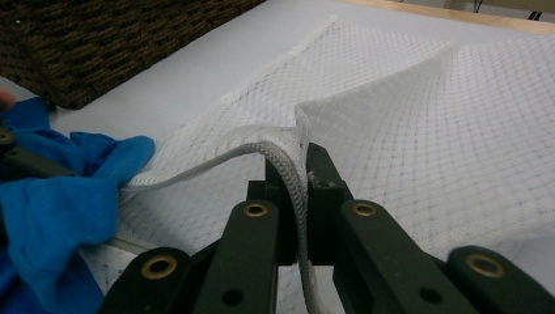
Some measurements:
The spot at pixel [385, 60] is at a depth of 26.4 cm.
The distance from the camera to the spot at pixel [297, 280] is 11.7 cm.
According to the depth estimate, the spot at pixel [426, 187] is 16.8 cm from the camera.
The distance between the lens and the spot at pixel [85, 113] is 24.8 cm.
